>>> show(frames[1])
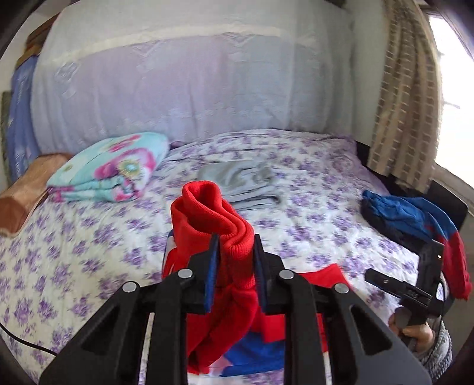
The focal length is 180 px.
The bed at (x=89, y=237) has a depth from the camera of 0.33 metres.
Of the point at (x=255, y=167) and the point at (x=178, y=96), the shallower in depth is the point at (x=255, y=167).
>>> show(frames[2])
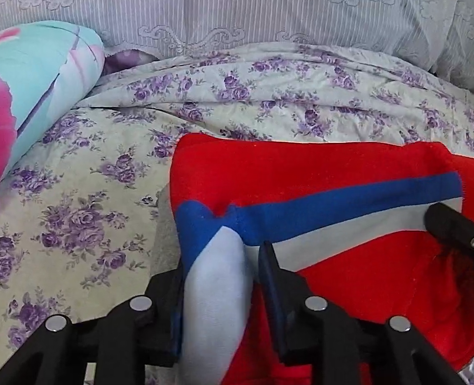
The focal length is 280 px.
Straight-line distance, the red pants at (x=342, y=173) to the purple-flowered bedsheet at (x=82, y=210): 0.21 metres.
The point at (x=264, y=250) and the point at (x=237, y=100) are 0.27 metres apart.
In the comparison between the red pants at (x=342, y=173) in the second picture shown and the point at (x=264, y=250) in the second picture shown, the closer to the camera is the point at (x=264, y=250) in the second picture shown.
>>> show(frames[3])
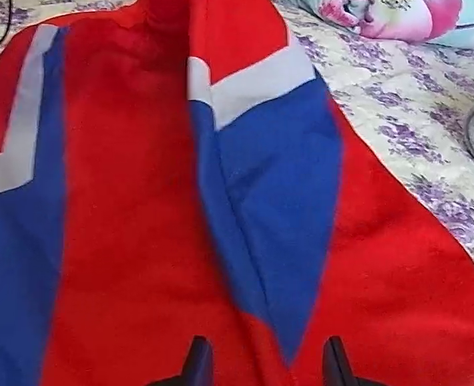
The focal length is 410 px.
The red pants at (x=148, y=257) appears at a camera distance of 0.17 metres.
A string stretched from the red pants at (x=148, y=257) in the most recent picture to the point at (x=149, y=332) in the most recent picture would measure 0.04 metres.
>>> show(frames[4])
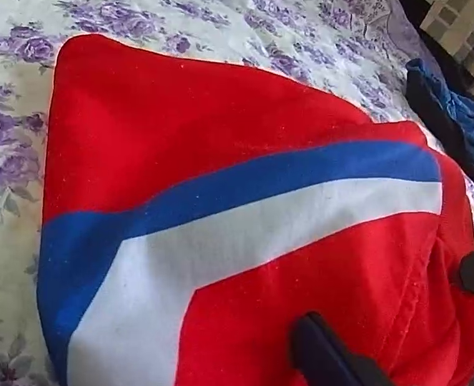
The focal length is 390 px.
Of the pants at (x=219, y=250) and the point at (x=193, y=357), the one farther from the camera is the pants at (x=219, y=250).
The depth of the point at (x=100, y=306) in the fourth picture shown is 0.09 metres.
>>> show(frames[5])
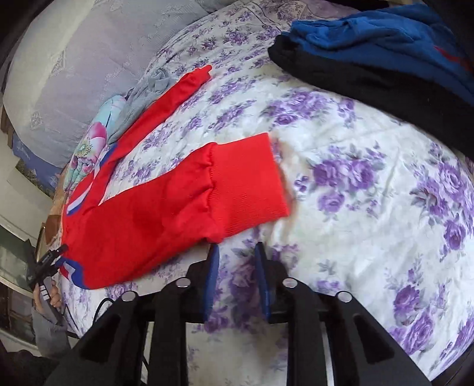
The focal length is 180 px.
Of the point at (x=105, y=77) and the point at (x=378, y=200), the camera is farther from the point at (x=105, y=77).
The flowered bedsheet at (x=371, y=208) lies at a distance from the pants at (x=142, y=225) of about 0.19 metres.
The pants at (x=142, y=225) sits 0.17 metres from the camera.
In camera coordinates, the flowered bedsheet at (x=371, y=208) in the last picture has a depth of 0.08 metres.
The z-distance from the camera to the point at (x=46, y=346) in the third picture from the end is 0.13 metres.
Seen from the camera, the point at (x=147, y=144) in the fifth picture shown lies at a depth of 0.32 metres.
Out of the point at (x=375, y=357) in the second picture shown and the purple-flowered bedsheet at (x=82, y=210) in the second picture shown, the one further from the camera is the purple-flowered bedsheet at (x=82, y=210) in the second picture shown.
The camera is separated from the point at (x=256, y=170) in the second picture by 0.16 metres.
